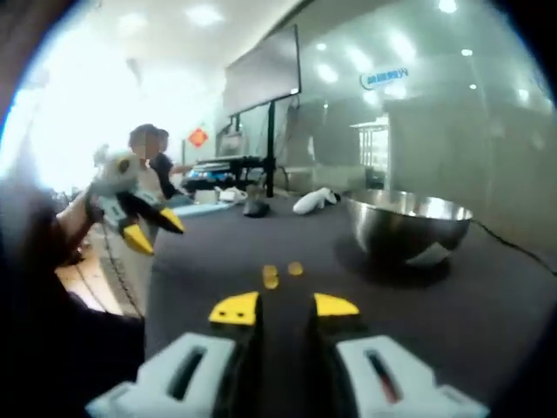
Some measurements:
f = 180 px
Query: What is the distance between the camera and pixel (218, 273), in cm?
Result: 20.7 centimeters
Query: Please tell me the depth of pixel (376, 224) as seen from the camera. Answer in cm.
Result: 17.2 centimeters
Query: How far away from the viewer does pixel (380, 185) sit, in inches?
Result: 26.7 inches
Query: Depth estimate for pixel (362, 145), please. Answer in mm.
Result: 713 millimeters
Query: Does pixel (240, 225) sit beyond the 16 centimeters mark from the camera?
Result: yes
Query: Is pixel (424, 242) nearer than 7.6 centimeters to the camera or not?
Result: no
